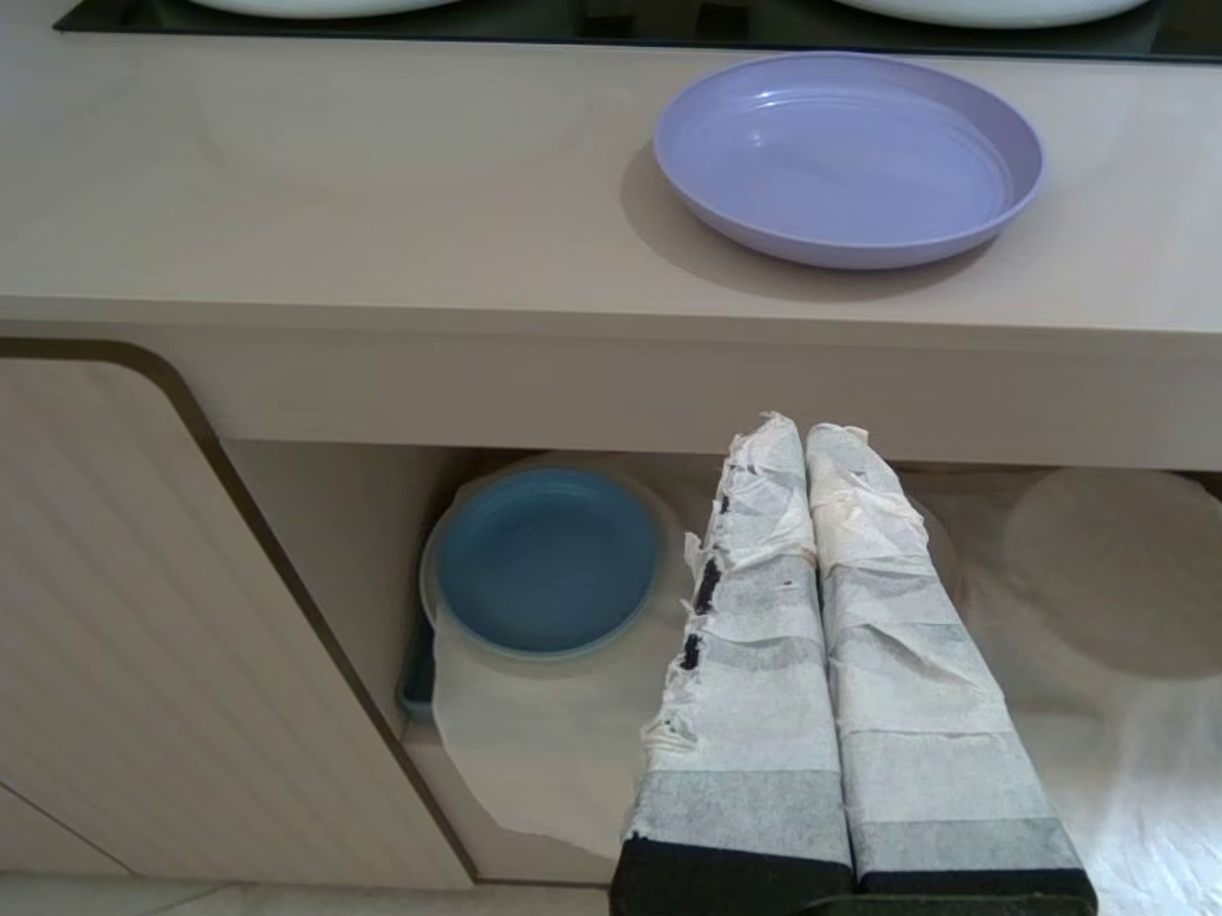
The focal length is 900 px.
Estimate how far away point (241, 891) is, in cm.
109.5
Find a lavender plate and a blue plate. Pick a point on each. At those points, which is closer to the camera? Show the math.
Lavender plate: pixel (858, 163), depth: about 48.6 cm
Blue plate: pixel (551, 537), depth: about 84.4 cm
Compare the depths: 48.6 < 84.4
Closer to the camera: lavender plate
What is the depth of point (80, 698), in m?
0.71
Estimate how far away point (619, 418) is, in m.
0.46
